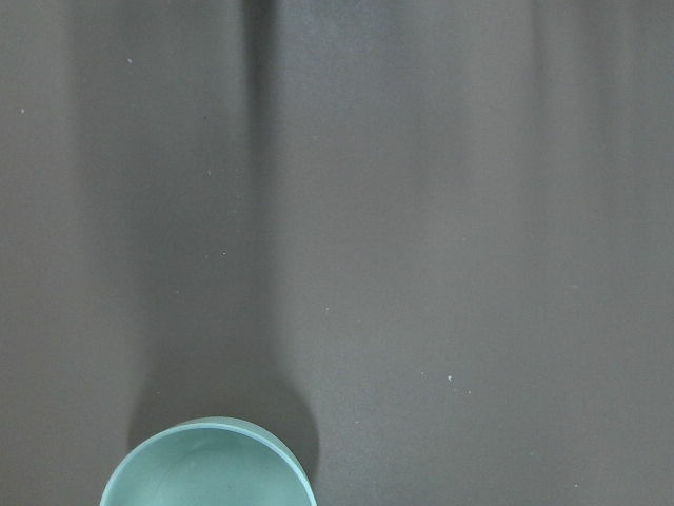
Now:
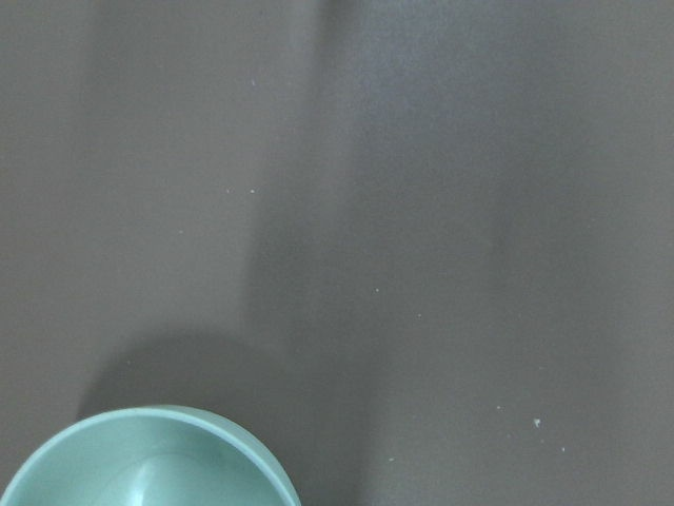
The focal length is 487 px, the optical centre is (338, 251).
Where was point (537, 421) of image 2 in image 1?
[450, 377]
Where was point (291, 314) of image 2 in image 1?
[269, 336]
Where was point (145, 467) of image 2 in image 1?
[186, 463]
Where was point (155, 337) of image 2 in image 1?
[173, 371]
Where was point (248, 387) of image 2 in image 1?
[248, 393]
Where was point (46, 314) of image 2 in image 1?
[87, 370]
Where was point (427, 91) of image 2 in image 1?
[337, 160]
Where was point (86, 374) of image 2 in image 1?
[127, 407]
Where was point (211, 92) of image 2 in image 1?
[178, 184]
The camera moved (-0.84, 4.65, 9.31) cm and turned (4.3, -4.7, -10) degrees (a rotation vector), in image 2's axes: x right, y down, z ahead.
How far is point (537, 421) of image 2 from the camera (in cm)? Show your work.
Match in image 1: (450, 377)
Lens distortion: small
With the camera's turn undone = (450, 377) rotated by (-4.3, 4.7, 10) degrees = (468, 442)
Disparity in x = 468 - 537 = -69 px
Pixels from centre = 468 - 338 = 130 px
Depth = (focal length · move right - pixels from centre · move ahead) / disparity = (487 · (-0.84) - 130 · 9.31) / (-69) = (-409.08 - 1210.3) / (-69) = -1619.38 / (-69) = 23.5 cm
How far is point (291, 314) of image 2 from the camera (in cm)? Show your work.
Match in image 1: (269, 336)
Lens distortion: small
With the camera's turn undone = (269, 336) rotated by (-4.3, 4.7, 10) degrees = (292, 363)
Disparity in y = 363 - 314 = 49 px
Pixels from centre = 363 - 251 = 112 px
Depth = (focal length · move down - pixels from centre · move ahead) / disparity = (487 · 4.65 - 112 · 9.31) / 49 = (2264.55 - 1042.72) / 49 = 1221.83 / 49 = 24.9 cm
